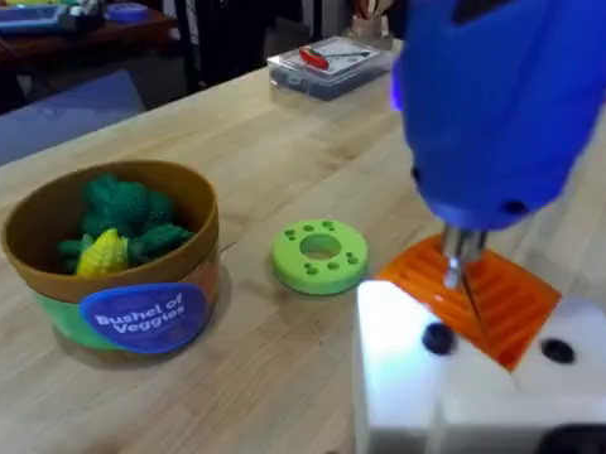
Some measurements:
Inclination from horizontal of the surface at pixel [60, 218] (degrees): 77
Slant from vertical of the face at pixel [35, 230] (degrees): 11
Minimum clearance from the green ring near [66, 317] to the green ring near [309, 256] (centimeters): 13.3
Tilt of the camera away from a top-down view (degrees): 53
